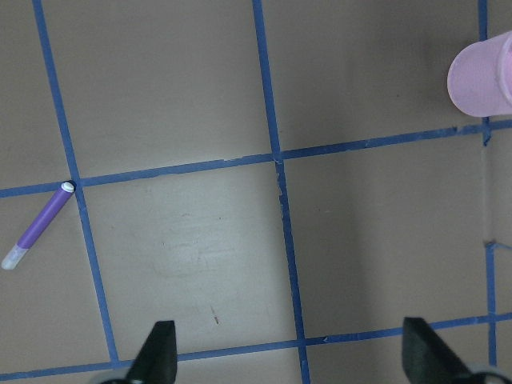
The sideways correction needed to align the end effector with the purple pen is 27 cm left.
The sideways correction needed to align the end effector with the cup is 20 cm right.
The axial distance from the jaws to the cup is 20 cm.
